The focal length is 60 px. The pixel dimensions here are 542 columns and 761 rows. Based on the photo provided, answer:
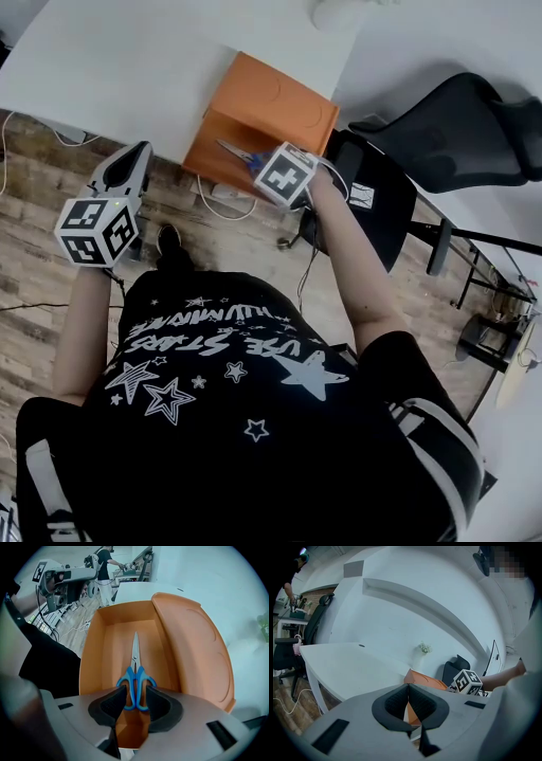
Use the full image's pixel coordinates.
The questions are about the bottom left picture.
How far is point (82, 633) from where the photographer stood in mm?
1201

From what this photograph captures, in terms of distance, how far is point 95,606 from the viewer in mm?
1609

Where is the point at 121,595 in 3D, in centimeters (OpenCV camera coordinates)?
(-7.0, -30.6, 26.1)

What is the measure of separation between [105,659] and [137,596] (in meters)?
0.33

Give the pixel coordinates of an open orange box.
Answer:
[94,655]

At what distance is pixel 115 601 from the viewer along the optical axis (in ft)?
0.78

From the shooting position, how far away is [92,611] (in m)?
1.52

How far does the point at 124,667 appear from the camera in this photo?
138 millimetres

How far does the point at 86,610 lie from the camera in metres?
1.57

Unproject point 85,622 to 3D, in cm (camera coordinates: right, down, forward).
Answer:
(-128.9, -81.6, 130.9)

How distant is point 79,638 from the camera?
115.5 centimetres

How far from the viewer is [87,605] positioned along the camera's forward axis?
5.657 ft
